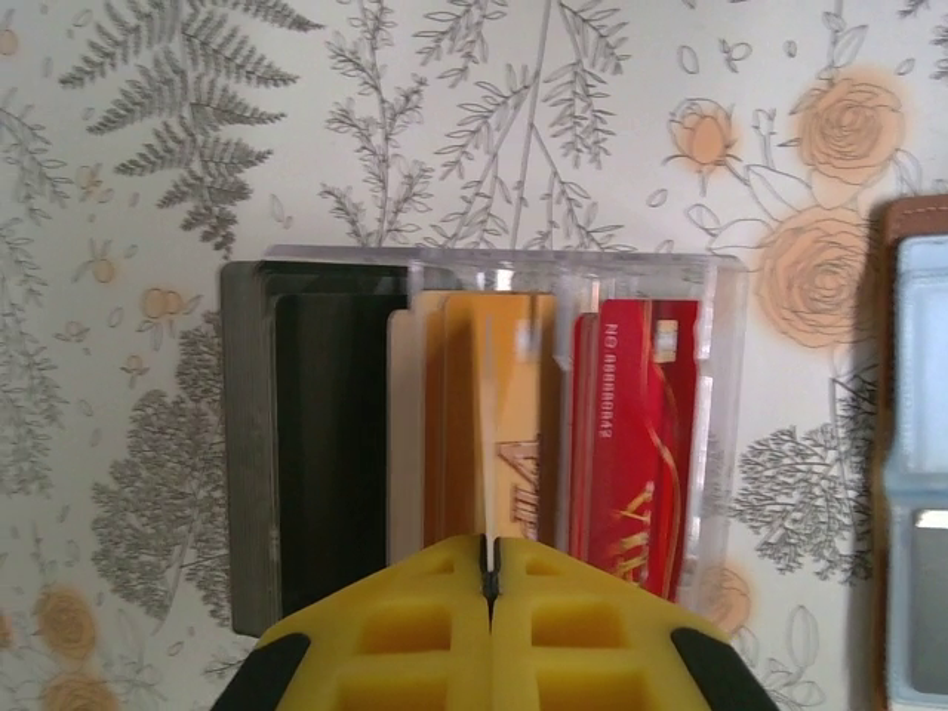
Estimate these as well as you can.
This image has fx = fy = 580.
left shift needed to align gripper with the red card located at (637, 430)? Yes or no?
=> No.
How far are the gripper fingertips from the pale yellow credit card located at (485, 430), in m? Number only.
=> 0.042
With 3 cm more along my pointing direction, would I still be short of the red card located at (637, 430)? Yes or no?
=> Yes.
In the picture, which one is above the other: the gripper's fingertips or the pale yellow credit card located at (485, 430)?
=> The pale yellow credit card located at (485, 430).
